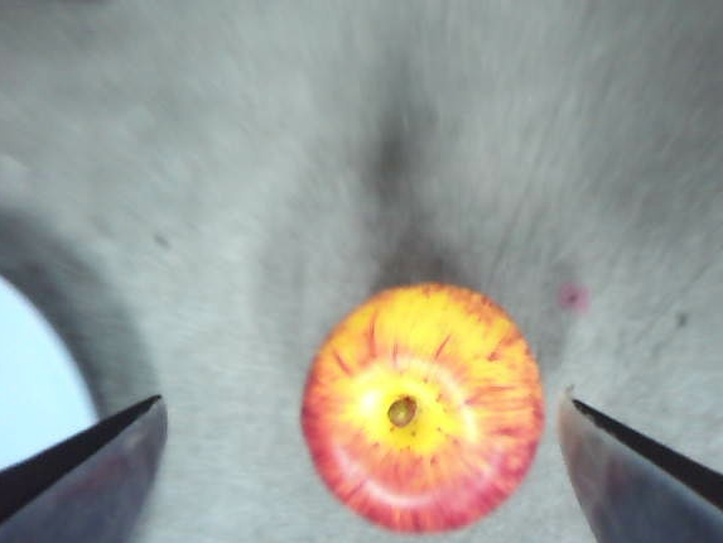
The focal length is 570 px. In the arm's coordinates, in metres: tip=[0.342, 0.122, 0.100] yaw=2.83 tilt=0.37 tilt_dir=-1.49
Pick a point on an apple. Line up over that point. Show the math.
Apple: pixel (423, 413)
Spot straight below the gripper: (381, 391)
Error right in the image ≈ 0.011 m
Error up in the image ≈ -0.006 m
Image right, in the arm's axes = (cos(yaw), sin(yaw)) = (cos(2.83), sin(2.83)) = (-0.952, 0.307)
Image up, in the arm's axes = (-sin(yaw), cos(yaw)) = (-0.307, -0.952)
Move = error right * image right + error up * image up = 0.011 * (-0.952, 0.307) + (-0.006) * (-0.307, -0.952) = (-0.009, 0.009) m
Target = tip + move = (0.342, 0.122) + (-0.009, 0.009) = (0.333, 0.131) m
Distance to move = sqrt((-0.009)^2 + 0.009^2) = 0.013 m
Lined up to begin with (within 0.02 m)? 0.013 < 0.02, so yes
